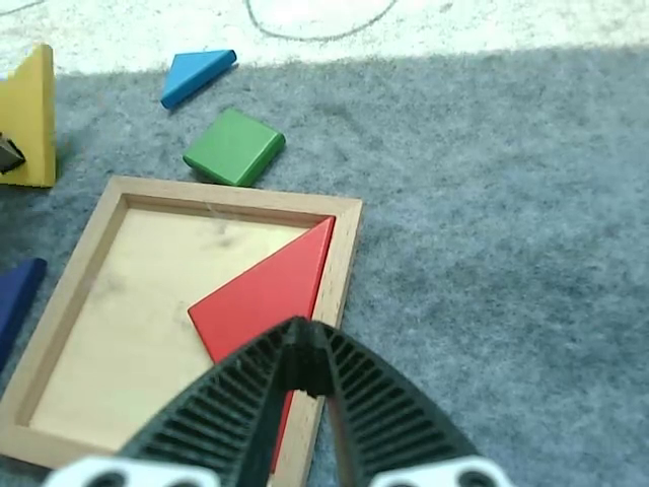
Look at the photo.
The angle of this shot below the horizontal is 60 degrees.
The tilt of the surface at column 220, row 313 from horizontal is 2 degrees.
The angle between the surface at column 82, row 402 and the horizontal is 1 degree.
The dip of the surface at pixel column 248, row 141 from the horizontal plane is 0 degrees.
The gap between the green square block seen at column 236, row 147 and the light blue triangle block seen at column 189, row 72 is 31 mm.
